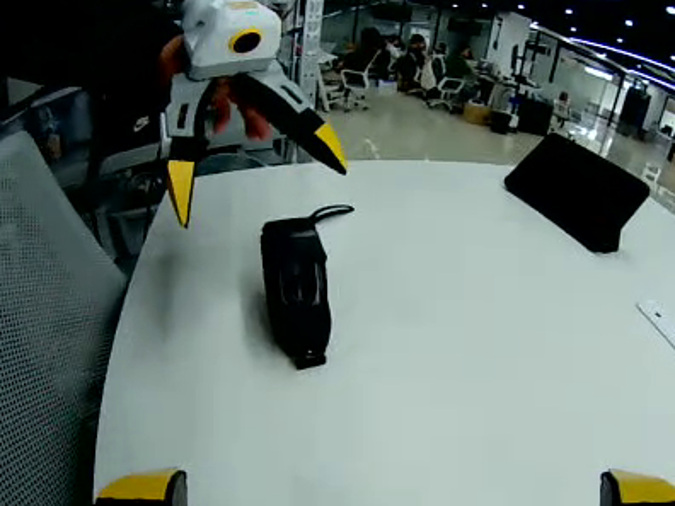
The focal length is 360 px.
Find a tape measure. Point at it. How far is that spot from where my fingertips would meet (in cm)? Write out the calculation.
Where the fingertips would meet: at (392, 471), depth ≈ 12.5 cm
Tape measure: at (295, 288), depth ≈ 24.5 cm
Ahead = object depth - fingertip depth = 24.5 - 12.5 = 12.0 cm
Right of the fingertips ≈ -6.4 cm
Down from the fingertips ≈ -7.4 cm
Distance = √(ahead² + right² + down²) = √(12.0² + (-6.4)² + (-7.4)²) = 15.5 cm
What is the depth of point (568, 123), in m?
4.423
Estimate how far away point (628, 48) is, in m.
3.942
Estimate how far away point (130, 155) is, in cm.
79.2
